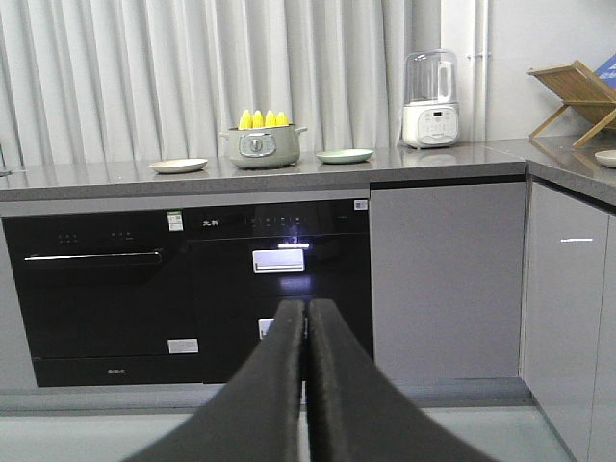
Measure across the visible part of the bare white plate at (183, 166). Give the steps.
Real size ≈ 18.9 cm
Opposite edges: (149, 166), (204, 166)
Size in the image = 204 − 149 = 55 px
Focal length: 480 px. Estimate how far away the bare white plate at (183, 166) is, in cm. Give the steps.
Depth = focal length × real size ÷ size in the image = 480 × 18.9 ÷ 55 = 164.9 cm
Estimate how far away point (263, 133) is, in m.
1.517
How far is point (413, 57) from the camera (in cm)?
184.7
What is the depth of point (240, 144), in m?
1.544
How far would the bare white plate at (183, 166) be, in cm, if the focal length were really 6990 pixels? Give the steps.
Depth = focal length × real size ÷ size in the image = 6990 × 18.9 ÷ 55 = 2402.0 cm
